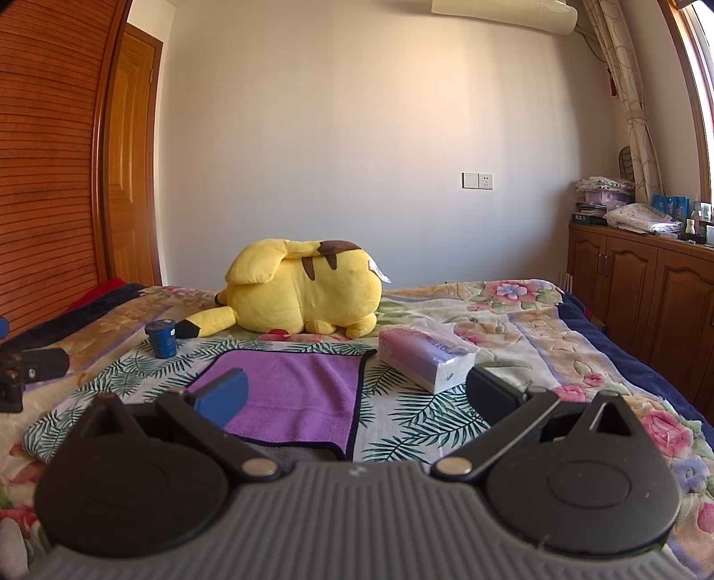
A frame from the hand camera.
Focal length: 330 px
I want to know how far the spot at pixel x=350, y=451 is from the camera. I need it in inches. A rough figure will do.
Its depth is about 14 inches.
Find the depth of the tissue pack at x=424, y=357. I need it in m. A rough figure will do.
Looks like 0.48 metres.
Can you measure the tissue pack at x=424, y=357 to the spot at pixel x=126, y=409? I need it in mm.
Around 449 millimetres, point to point.
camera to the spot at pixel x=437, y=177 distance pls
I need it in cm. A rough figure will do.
Its depth is about 164 centimetres.
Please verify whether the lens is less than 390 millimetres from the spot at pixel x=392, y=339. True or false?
False.
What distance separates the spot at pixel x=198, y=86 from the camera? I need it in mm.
The camera is 1580 millimetres from the spot at pixel x=198, y=86.
